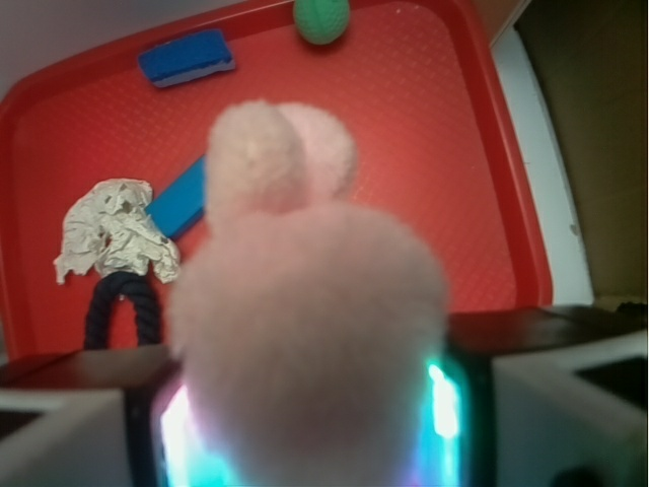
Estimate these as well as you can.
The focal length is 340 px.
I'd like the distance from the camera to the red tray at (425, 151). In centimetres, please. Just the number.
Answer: 23.4
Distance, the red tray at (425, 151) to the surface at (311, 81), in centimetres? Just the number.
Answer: 9.7
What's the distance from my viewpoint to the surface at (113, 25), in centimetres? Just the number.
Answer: 23.2
